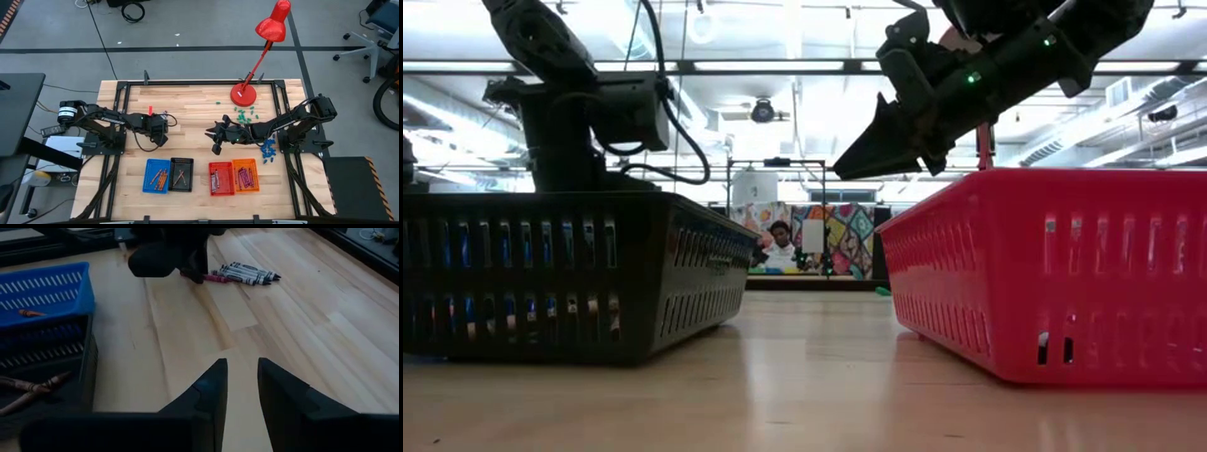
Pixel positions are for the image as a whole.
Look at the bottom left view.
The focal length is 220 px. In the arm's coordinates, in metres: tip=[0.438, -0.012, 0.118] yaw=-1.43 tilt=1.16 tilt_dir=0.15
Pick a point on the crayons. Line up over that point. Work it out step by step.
Crayons: pixel (249, 273)
Going straight down, the gripper lands at: (235, 451)
Offset right in the picture ≈ 0.036 m
Offset up in the picture ≈ 0.276 m
Picture right, in the arm's axes = (cos(yaw), sin(yaw)) = (cos(-1.43), sin(-1.43)) = (0.140, -0.990)
Picture up, in the arm's axes = (-sin(yaw), cos(yaw)) = (0.990, 0.140)
Move = offset right * picture right + offset up * picture up = 0.036 * (0.140, -0.990) + 0.276 * (0.990, 0.140) = (0.278, 0.003) m
Goal = tip + move = (0.438, -0.012) + (0.278, 0.003) = (0.716, -0.009) m
Length of the move = sqrt(0.278^2 + 0.003^2) = 0.278 m
Already lined up (within 0.02 m)? 0.278 >= 0.02, so no
